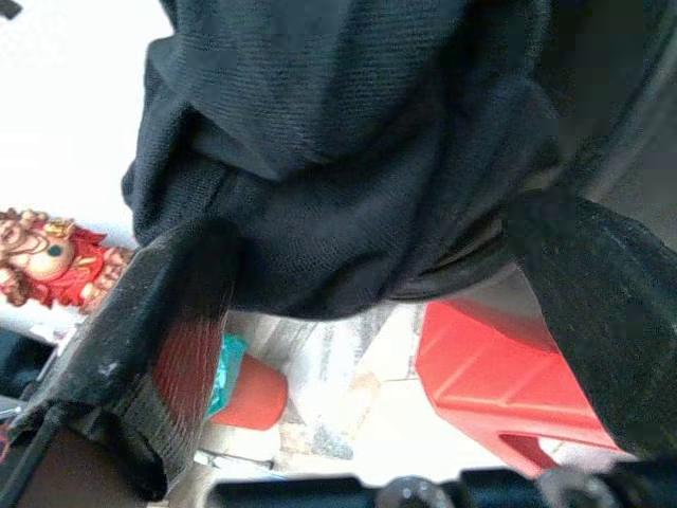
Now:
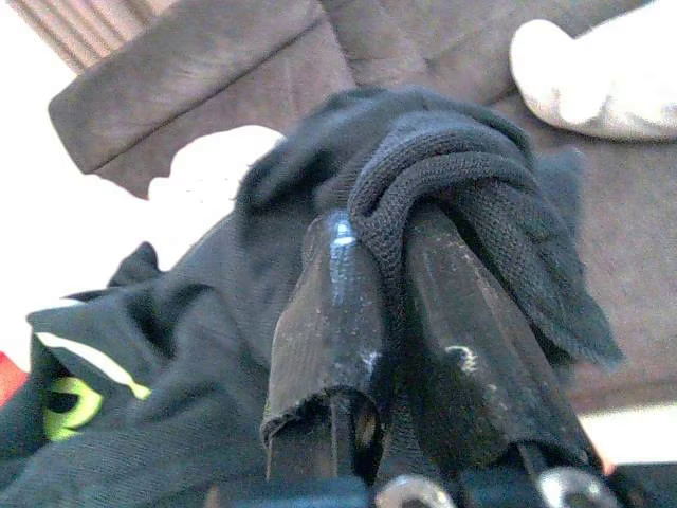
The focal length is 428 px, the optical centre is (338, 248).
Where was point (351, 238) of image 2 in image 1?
moved
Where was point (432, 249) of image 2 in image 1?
moved
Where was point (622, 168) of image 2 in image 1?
out of view
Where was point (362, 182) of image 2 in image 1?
moved
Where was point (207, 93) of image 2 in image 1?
out of view
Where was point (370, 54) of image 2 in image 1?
out of view
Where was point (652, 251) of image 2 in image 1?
out of view
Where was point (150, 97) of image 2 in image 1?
out of view
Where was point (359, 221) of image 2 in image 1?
moved
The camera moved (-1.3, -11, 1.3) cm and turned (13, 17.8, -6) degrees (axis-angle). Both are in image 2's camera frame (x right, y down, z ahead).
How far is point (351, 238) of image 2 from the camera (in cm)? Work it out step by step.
Same point in image 1: it moved, so can't triangulate
Estimated depth ≈ 7.2 cm
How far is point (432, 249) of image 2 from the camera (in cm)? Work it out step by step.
Same point in image 1: it moved, so can't triangulate
Estimated depth ≈ 7.0 cm
